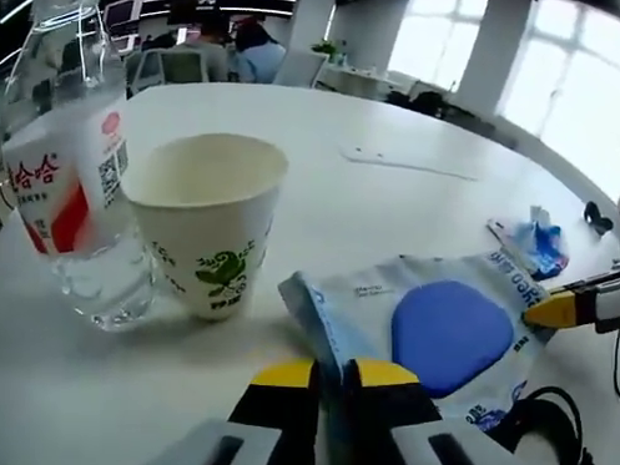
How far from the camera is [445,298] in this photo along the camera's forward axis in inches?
6.17

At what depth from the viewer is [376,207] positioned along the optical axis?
0.853 ft

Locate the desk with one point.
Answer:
(313, 197)

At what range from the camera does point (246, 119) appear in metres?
0.420

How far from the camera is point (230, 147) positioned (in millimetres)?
129

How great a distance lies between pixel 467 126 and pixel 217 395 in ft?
9.303

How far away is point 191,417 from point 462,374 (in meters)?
0.144

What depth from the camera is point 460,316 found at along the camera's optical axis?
0.482ft

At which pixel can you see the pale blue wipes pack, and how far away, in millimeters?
(426, 334), 134 millimeters

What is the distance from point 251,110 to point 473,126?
8.062 ft

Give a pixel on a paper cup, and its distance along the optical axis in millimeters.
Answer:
[207, 234], 94 millimeters

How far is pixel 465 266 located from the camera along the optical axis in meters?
0.192

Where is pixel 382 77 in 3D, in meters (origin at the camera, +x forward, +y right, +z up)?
(2.859, 0.878, 1.979)

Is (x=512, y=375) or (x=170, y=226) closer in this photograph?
(x=170, y=226)

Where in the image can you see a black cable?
(544, 421)

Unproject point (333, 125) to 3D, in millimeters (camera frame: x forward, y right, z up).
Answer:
(472, 43, 204)

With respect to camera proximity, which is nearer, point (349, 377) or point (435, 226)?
point (349, 377)

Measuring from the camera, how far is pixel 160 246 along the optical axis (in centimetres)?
9.3

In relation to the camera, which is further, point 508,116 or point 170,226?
point 508,116

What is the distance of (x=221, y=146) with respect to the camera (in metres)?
0.128

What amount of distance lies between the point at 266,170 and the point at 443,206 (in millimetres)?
258
